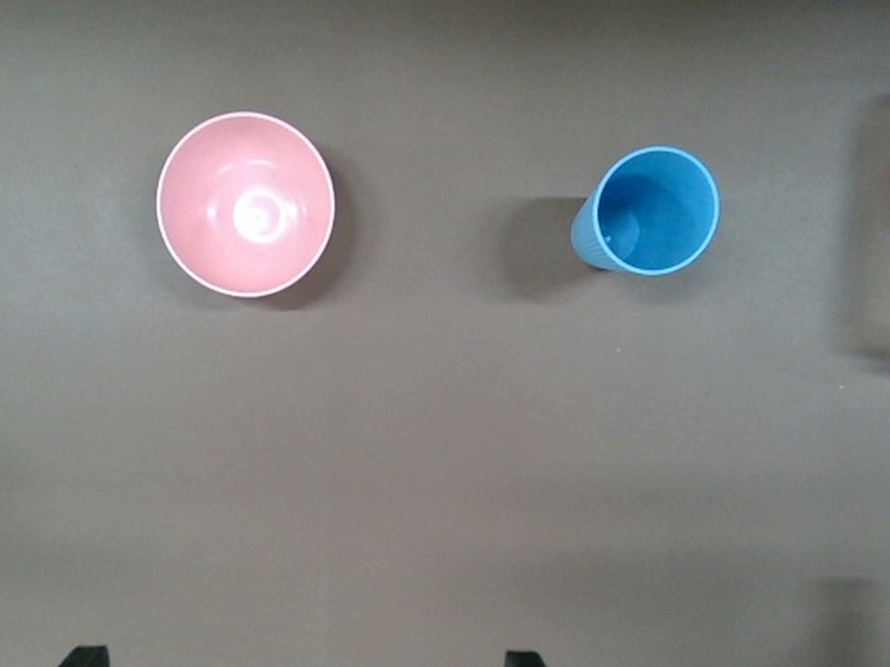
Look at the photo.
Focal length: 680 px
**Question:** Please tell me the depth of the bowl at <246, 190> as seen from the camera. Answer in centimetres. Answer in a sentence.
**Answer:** From the viewpoint of this photo, the bowl at <246, 190> is 54.2cm away.

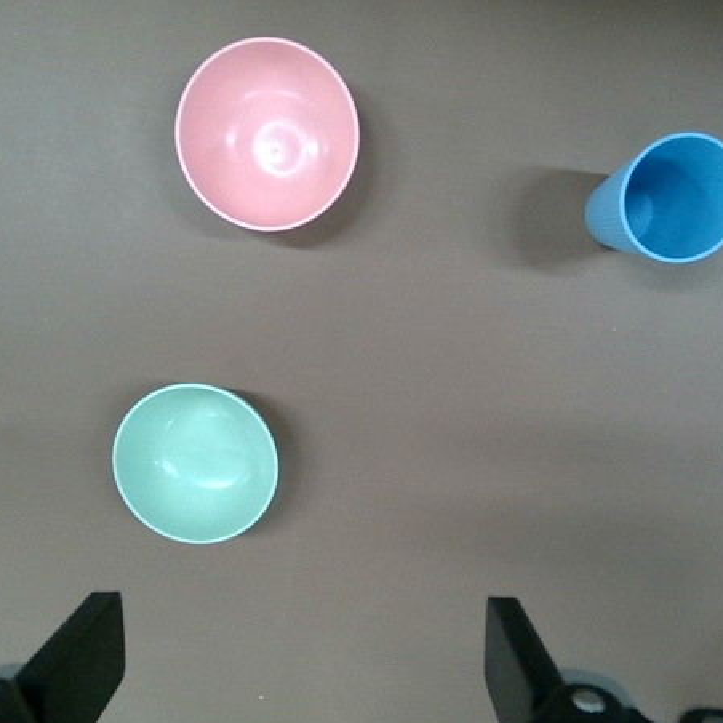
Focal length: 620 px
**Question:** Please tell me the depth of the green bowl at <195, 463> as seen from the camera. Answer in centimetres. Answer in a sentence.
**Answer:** From the viewpoint of this photo, the green bowl at <195, 463> is 55.0cm away.

